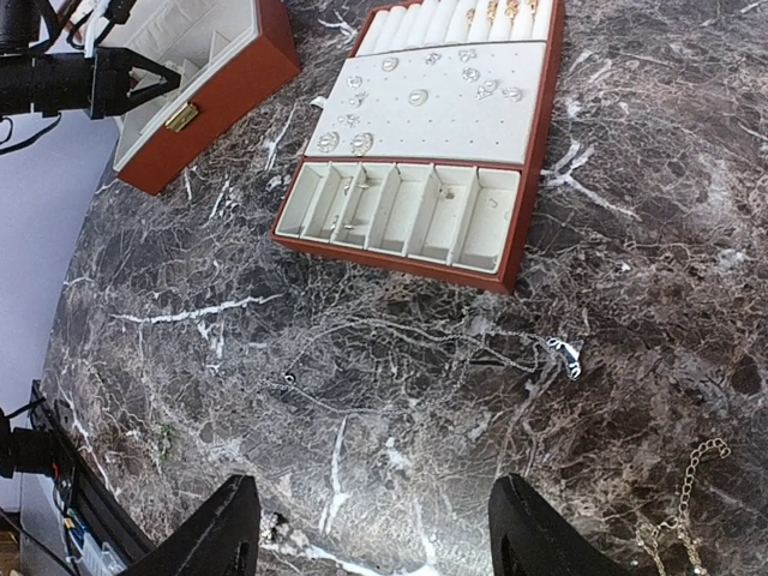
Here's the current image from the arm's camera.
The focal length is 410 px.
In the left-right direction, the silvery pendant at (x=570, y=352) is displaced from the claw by 0.089 m right.
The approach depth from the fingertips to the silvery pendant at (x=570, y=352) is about 0.081 m.
